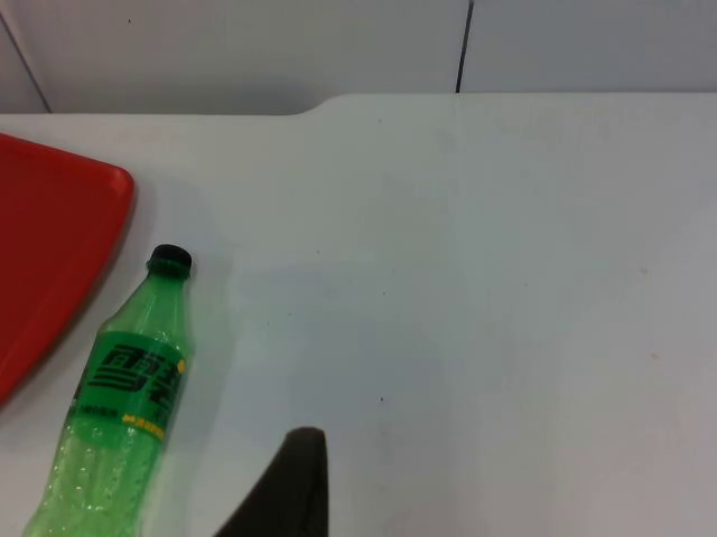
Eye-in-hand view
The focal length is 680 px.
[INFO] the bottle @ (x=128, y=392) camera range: 42.8 centimetres
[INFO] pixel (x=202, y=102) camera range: 66.7 centimetres
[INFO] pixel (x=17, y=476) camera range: 46.0 centimetres
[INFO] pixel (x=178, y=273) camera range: 50.3 centimetres
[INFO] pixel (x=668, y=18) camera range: 57.8 centimetres
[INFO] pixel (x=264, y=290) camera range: 53.7 centimetres
